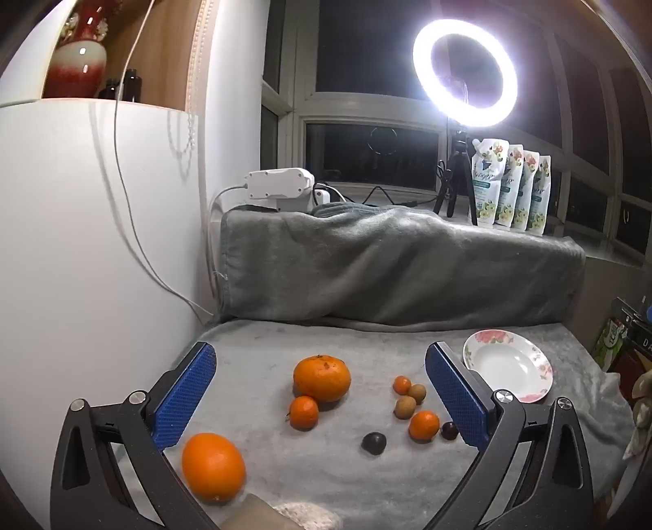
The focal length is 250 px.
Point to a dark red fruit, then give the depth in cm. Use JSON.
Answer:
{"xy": [449, 430], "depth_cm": 22.7}

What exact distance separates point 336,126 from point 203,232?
0.883 metres

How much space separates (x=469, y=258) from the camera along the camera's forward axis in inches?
15.07

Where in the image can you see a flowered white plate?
(526, 391)

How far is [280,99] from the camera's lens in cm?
77.3

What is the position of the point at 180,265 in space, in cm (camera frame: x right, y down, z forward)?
(-23.1, -0.9, 36.6)

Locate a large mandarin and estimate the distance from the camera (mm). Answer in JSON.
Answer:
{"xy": [322, 377], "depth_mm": 275}

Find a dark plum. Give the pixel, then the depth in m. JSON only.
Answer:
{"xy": [374, 442], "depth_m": 0.223}

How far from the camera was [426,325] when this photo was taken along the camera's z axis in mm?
444

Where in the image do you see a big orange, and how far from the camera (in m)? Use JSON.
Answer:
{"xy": [213, 466], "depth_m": 0.156}

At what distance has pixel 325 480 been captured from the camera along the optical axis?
0.190 m

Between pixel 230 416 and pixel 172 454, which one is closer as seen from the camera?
pixel 172 454

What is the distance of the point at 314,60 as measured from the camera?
848 millimetres

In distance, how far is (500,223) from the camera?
20.93 inches

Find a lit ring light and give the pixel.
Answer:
(465, 73)

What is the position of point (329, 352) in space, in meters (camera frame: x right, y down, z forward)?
(0.014, 0.130, 0.388)

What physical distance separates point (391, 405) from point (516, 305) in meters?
0.360

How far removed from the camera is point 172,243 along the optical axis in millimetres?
341

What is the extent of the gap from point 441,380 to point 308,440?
223mm

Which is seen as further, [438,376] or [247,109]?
[247,109]

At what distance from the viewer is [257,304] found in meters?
0.446

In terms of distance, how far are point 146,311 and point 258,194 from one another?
27.3cm
